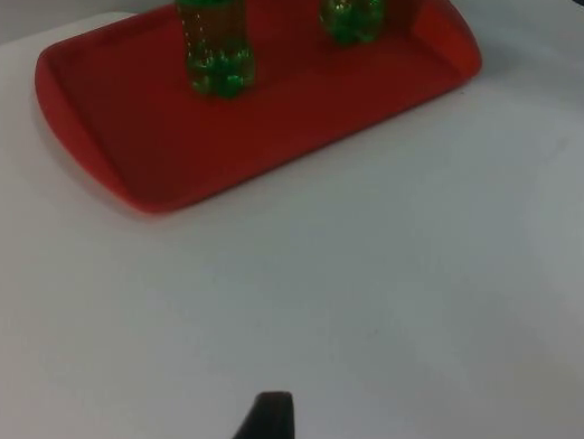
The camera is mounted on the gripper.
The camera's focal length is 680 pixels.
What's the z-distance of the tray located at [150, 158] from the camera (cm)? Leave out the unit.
57.0
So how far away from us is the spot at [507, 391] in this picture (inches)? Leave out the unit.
16.6
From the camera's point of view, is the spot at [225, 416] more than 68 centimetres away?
no
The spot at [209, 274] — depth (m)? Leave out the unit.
0.491
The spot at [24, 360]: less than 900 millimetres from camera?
yes
